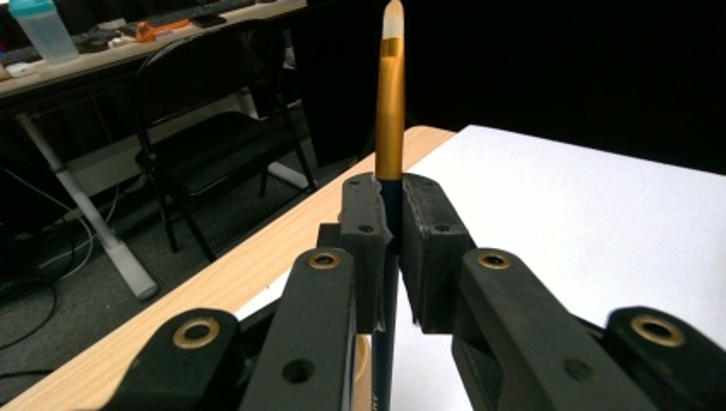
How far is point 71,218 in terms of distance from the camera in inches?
59.92

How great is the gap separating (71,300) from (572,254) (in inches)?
62.38

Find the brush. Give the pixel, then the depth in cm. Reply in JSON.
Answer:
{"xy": [391, 95], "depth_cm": 9.8}

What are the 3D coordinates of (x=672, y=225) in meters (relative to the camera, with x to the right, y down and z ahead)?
(0.305, 0.020, 0.360)

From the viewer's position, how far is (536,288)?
6.6 cm

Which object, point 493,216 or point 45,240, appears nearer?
point 493,216

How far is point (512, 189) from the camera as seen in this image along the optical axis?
17.16 inches

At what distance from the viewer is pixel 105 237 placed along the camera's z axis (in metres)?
1.395

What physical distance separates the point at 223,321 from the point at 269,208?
1.562m

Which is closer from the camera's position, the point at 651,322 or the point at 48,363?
the point at 651,322

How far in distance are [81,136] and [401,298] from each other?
1.441m

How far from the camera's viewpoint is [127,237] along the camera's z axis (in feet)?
5.137

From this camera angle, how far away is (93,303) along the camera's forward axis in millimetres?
1281

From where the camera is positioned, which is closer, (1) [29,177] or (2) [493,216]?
(2) [493,216]

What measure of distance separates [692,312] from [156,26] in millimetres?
1376

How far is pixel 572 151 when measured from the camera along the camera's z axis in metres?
0.487

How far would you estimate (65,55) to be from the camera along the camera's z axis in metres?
0.932

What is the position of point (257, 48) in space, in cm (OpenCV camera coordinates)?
(-28.4, -42.7, 101.2)
